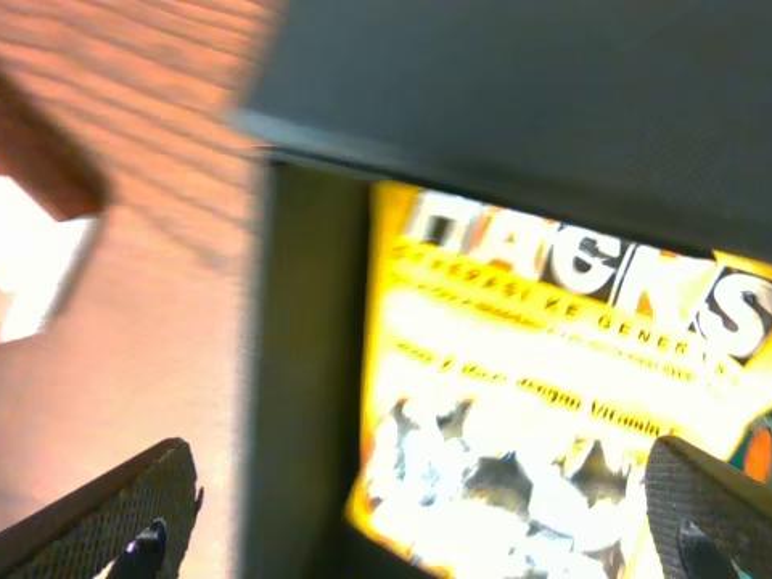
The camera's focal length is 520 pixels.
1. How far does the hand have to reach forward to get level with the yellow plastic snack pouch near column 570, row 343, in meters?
0.04 meters
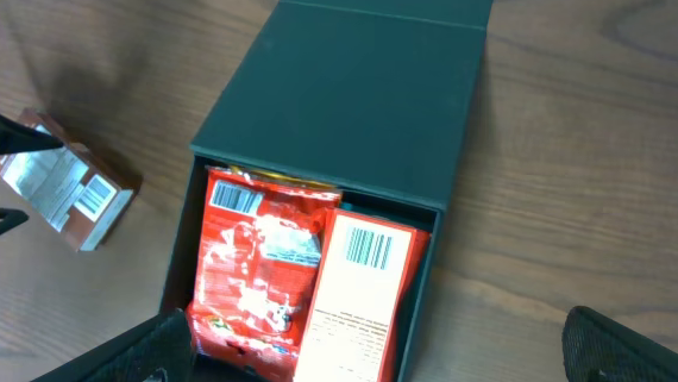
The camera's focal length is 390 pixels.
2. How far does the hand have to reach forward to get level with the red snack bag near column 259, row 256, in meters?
0.18 meters
